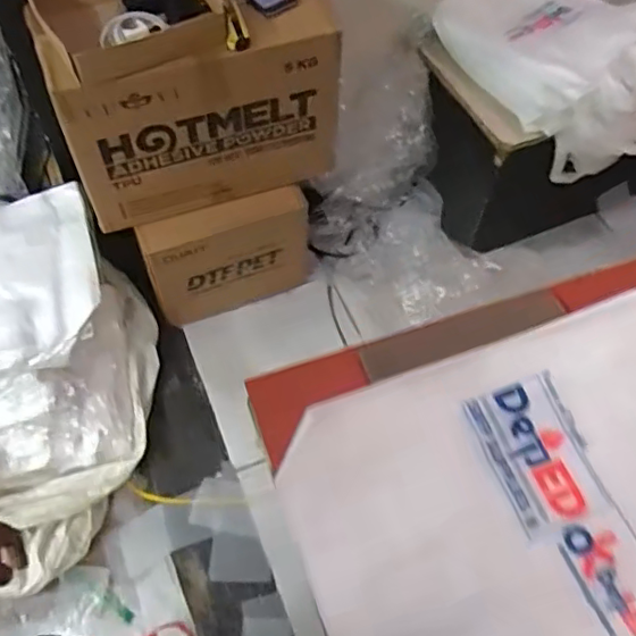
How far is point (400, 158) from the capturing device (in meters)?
1.529

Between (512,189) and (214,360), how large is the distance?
858 millimetres

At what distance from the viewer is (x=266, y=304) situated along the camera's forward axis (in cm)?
172.0

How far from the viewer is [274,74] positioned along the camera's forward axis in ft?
3.897

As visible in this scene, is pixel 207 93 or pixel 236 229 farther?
pixel 236 229

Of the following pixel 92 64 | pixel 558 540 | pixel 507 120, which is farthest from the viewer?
pixel 507 120

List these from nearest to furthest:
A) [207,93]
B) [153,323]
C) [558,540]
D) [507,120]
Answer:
1. [558,540]
2. [207,93]
3. [507,120]
4. [153,323]

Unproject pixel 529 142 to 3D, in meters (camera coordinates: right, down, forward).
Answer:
(0.480, -0.400, 1.446)

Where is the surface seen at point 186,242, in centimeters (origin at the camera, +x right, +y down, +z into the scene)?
(-28.9, -17.0, 143.2)

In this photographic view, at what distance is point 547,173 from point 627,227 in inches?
19.53

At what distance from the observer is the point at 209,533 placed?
4.597ft

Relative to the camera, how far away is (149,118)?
45.92 inches

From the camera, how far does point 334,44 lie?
117.6cm

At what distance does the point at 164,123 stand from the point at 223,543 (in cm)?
85.3

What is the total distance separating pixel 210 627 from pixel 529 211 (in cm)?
121.5

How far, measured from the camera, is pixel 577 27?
1422mm

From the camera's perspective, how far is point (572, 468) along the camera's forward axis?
60.5cm

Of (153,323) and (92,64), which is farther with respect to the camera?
(153,323)

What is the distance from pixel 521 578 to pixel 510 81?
116.2cm

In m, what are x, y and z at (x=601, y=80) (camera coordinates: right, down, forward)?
(0.583, -0.492, 1.305)

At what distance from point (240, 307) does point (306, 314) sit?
0.175 meters

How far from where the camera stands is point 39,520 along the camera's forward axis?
1364mm

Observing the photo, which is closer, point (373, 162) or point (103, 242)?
point (103, 242)
